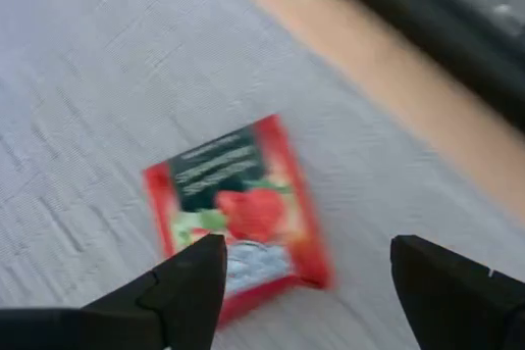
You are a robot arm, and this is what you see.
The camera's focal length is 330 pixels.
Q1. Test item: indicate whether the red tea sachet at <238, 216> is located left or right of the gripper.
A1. Left for the red tea sachet at <238, 216>.

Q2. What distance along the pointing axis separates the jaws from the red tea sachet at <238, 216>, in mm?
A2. Estimated 23 millimetres.

